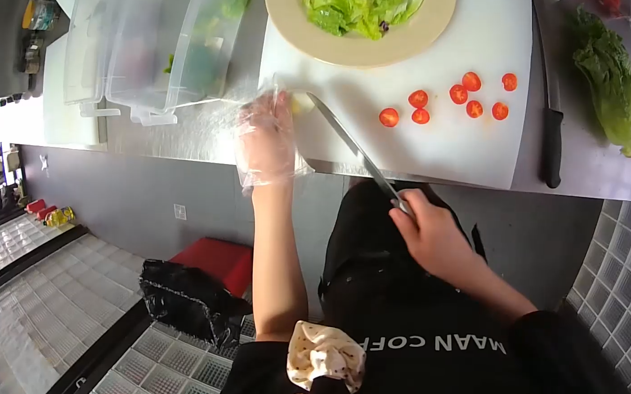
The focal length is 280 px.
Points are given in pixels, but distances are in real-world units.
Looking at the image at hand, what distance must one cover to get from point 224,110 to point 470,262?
0.423 meters

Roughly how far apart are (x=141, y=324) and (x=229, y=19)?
139.8 cm

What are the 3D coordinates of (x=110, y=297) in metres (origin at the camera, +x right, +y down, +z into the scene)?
(-1.206, 0.612, 1.206)

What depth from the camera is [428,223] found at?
11.70 inches

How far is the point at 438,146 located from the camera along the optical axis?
35.4cm

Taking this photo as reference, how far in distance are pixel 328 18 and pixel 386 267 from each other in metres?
0.375

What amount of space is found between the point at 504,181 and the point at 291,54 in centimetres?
36.5

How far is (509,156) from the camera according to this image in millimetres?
330

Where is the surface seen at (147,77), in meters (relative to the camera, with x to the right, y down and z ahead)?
(-0.314, -0.206, 0.403)

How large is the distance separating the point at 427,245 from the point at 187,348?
1.289m

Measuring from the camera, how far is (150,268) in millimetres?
1122

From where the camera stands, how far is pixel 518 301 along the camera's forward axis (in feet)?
0.890

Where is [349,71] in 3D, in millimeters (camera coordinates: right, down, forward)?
(43, -168, 342)

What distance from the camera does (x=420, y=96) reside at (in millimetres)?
325

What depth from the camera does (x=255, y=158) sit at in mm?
315

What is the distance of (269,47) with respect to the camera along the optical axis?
355mm

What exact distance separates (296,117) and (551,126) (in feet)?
1.291

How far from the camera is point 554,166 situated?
31.5cm
